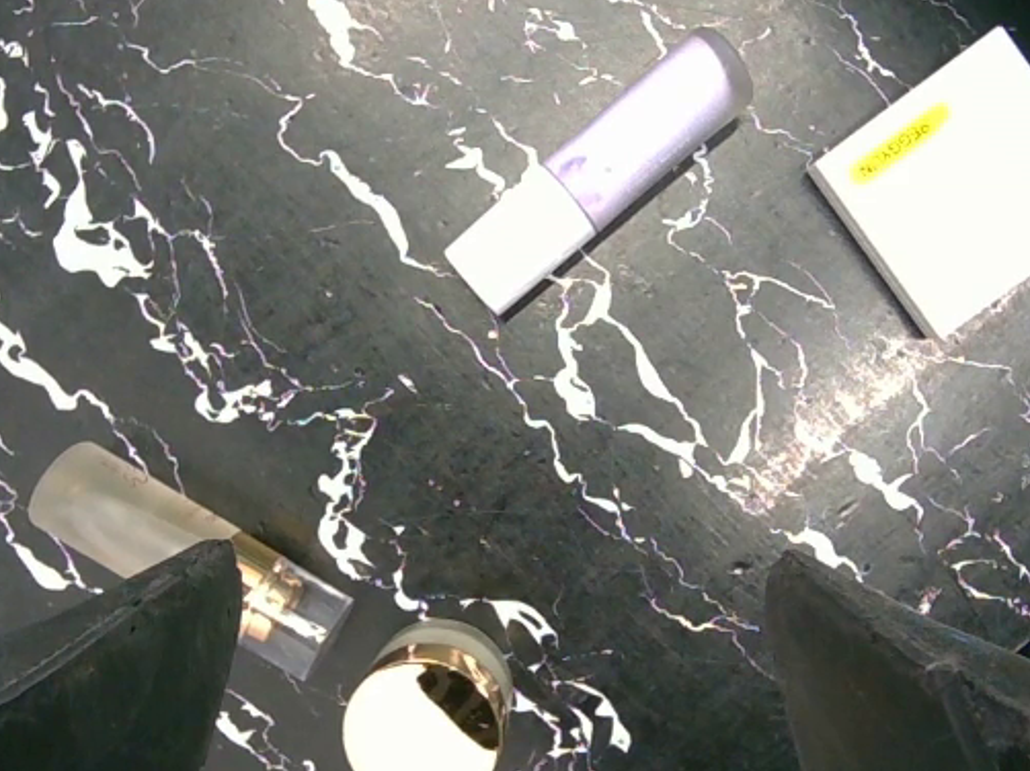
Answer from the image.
**Question:** If a cover slid in from the right edge of the image, would the frosted lilac tube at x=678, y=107 be hidden before or after the perfume bottle at x=103, y=507?
**Answer:** Before.

**Question:** Trimming the image from the top edge downward, which of the frosted lilac tube or the perfume bottle at x=103, y=507 stays visible longer?
**Answer:** The perfume bottle.

**Question:** To start with the rightmost of the two items in the image, which should the arm pick up, the perfume bottle at x=103, y=507 or the frosted lilac tube?
**Answer:** The frosted lilac tube.

**Question:** If a level laser beam moves downward across the image from its top, which of the perfume bottle at x=103, y=507 or the frosted lilac tube does it cross first?
**Answer:** The frosted lilac tube.

